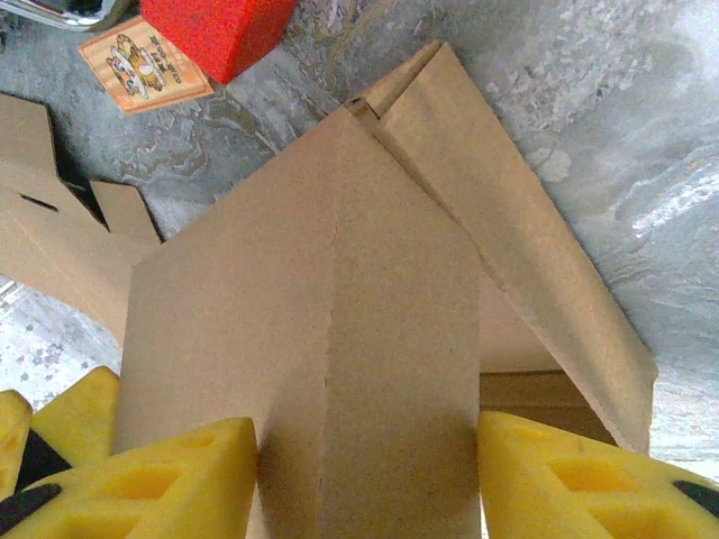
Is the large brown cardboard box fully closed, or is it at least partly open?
The cardboard box is at least partly open.
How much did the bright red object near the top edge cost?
Can't tell from the photo.
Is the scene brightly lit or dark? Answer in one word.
Bright
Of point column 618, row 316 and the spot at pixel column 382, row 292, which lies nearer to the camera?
the spot at pixel column 382, row 292
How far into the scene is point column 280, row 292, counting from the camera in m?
0.104 m
